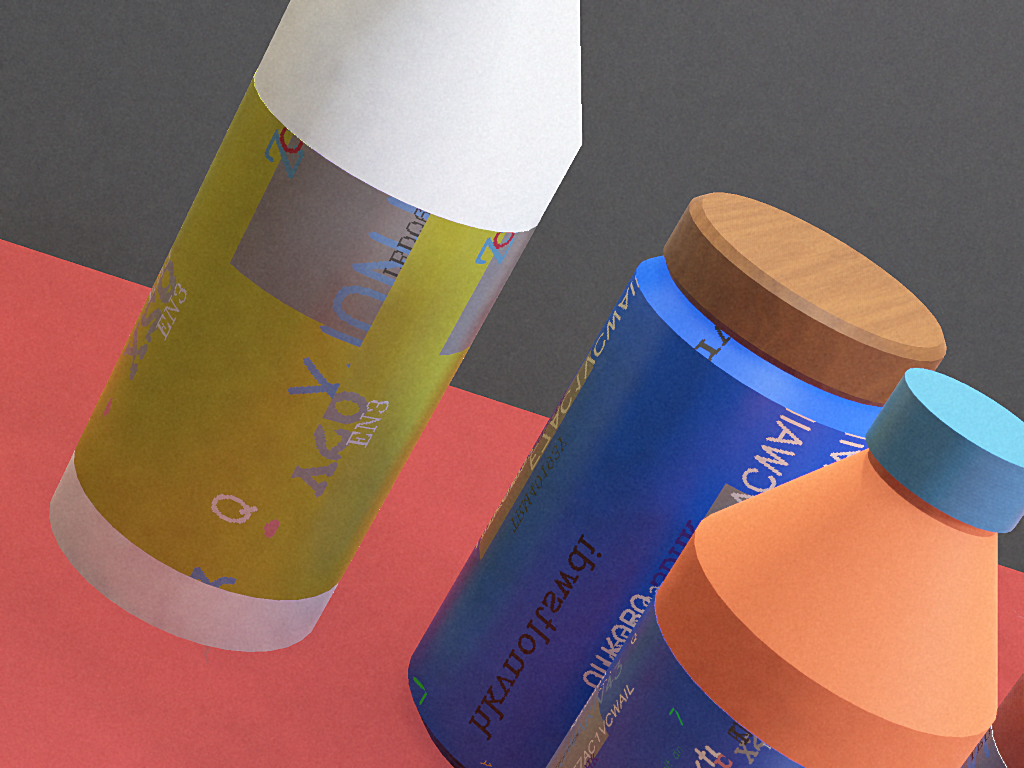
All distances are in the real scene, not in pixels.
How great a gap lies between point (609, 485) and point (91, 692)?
0.114 m

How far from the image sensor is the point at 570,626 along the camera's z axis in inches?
16.94

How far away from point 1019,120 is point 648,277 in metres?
0.612

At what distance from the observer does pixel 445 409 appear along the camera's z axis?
620mm

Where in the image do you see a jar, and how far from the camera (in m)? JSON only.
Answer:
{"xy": [658, 452], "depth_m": 0.415}

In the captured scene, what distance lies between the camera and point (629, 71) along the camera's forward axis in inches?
36.25

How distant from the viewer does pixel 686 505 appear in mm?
416

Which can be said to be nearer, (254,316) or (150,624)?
(254,316)

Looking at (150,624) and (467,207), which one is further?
(150,624)

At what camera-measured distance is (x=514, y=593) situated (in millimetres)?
438

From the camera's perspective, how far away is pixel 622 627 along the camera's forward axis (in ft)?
1.400

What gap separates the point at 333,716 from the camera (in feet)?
1.477

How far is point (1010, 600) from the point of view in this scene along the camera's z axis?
71.5 cm

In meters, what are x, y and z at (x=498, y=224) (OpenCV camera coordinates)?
(-0.003, -0.033, 0.418)

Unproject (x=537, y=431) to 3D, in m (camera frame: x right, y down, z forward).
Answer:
(0.008, 0.015, 0.640)

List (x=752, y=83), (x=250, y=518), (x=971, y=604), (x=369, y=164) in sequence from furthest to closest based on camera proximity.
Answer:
(x=752, y=83)
(x=250, y=518)
(x=369, y=164)
(x=971, y=604)

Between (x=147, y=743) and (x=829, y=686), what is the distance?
146mm
